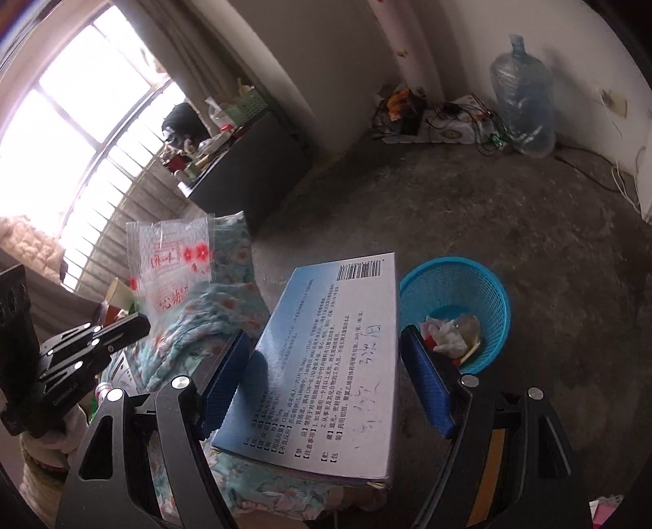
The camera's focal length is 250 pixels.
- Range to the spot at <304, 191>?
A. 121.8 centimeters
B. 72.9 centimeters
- A. 121.8 centimeters
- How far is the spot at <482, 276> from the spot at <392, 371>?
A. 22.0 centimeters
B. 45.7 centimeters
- B. 45.7 centimeters
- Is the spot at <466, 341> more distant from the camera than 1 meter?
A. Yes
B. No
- B. No
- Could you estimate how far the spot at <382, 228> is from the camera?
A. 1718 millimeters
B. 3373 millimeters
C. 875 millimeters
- C. 875 millimeters
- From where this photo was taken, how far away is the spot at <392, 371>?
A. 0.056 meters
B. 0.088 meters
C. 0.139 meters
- B. 0.088 meters
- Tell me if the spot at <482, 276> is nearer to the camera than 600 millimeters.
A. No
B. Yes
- B. Yes
